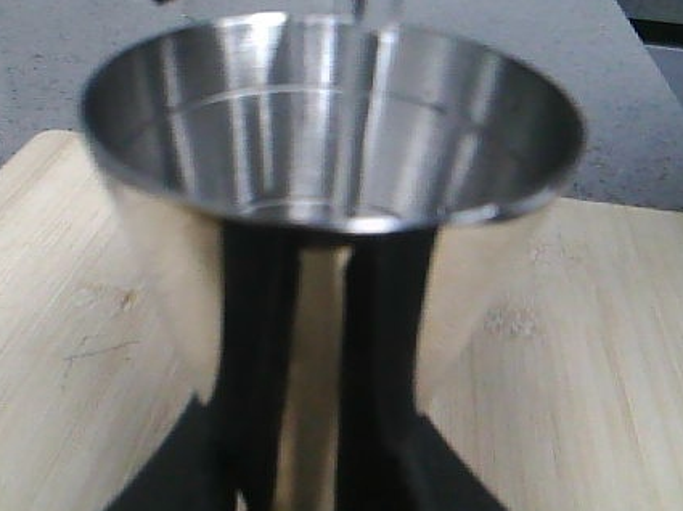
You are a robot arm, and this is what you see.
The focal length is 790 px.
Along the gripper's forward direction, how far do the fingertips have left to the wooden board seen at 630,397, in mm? 91 mm
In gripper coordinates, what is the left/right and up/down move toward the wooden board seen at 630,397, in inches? right by 3.6 in, down by 2.1 in
